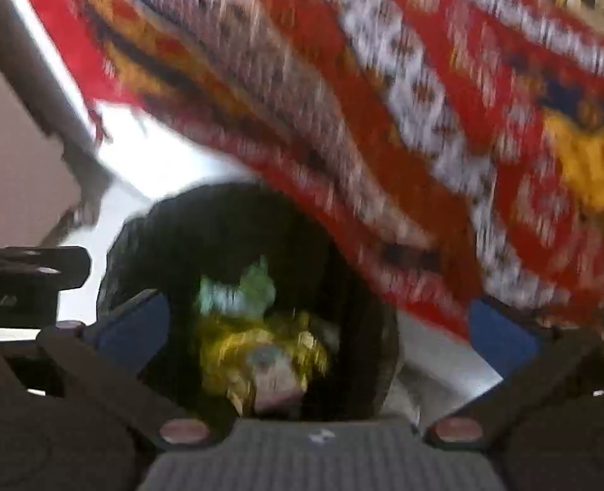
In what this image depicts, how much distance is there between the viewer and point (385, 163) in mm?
258

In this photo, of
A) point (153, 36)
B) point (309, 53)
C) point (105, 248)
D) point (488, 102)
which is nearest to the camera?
point (488, 102)

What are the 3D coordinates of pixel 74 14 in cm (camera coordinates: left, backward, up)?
(20.6, -34.4, 19.7)

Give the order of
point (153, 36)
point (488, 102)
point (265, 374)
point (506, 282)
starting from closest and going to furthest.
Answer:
point (488, 102), point (506, 282), point (153, 36), point (265, 374)

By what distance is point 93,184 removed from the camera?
38.40 inches

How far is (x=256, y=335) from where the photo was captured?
0.562 meters

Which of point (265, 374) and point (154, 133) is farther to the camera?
point (154, 133)

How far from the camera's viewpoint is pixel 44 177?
30.92 inches

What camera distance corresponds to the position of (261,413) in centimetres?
51.3

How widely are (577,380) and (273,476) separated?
0.182ft

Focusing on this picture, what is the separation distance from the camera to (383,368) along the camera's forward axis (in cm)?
41.6

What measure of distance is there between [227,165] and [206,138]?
0.130m

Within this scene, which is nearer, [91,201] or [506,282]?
[506,282]

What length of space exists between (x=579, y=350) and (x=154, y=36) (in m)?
0.321

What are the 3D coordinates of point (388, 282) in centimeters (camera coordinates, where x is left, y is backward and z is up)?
(-6.5, -35.2, -2.9)

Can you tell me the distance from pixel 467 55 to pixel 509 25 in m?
0.038

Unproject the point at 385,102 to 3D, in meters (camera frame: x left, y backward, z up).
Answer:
(-0.042, -0.227, 0.071)

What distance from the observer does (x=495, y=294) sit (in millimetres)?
275

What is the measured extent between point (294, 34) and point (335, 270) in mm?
321

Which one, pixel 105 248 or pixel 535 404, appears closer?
pixel 535 404

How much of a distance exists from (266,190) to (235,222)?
0.196 ft

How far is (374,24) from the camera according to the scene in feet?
0.710

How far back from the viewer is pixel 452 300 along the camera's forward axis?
332 millimetres
